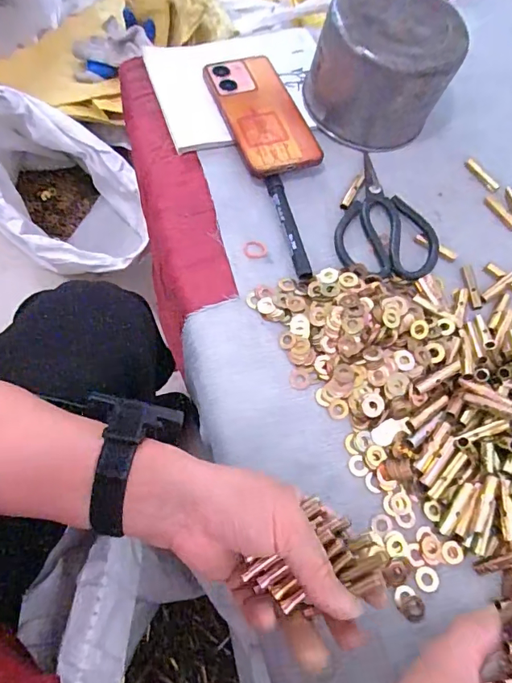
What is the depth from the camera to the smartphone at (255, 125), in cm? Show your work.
Edge pixels: (235, 60), (290, 171)
True size parallel to the image plane ≈ 12.8 cm
Apparent size = √((290 − 235)² + (171 − 60)²) = 124 px
Focal length ≈ 470 px
Depth = focal length × true size ÷ apparent size = 470 × 12.8 ÷ 124 = 48.5 cm
